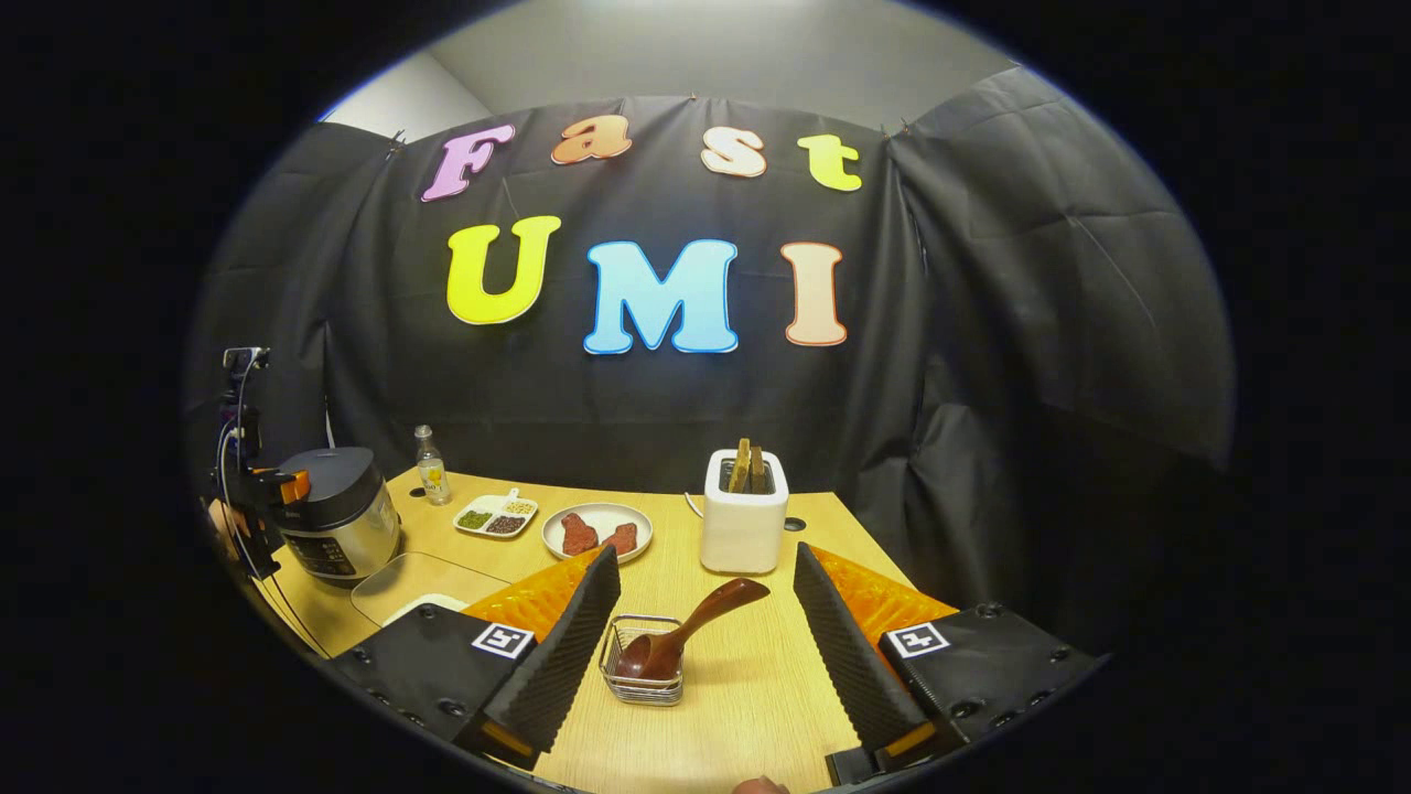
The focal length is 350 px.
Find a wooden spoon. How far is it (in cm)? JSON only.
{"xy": [689, 631], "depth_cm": 24.0}
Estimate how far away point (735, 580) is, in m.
0.234
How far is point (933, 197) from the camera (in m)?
0.691
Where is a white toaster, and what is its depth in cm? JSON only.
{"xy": [745, 517], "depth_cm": 46.2}
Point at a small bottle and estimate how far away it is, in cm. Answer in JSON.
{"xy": [427, 463], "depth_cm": 56.4}
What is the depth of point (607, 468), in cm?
83.4
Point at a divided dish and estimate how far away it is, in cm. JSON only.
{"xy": [495, 517], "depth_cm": 57.6}
